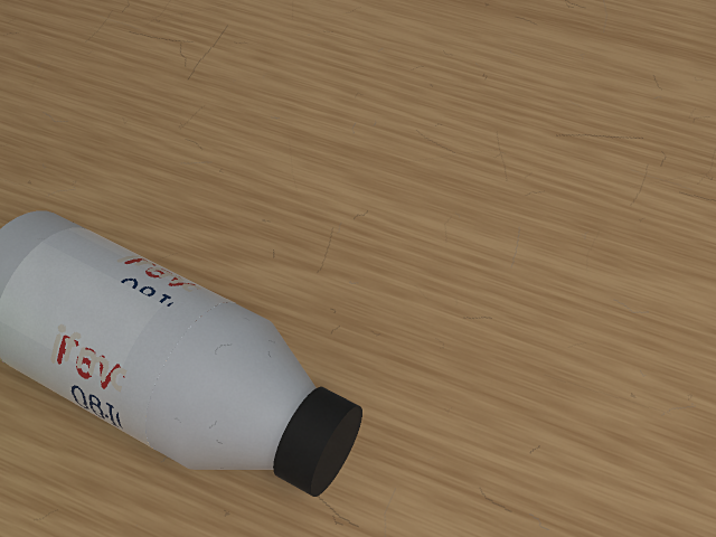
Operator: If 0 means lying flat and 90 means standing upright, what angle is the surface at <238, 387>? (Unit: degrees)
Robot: 28°
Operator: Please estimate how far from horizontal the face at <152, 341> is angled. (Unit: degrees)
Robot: 9°
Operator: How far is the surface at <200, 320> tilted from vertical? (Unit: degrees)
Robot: 70°
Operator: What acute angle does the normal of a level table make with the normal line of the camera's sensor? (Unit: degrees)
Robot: 32°
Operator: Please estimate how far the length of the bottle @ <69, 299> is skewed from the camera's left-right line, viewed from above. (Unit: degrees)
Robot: 30°
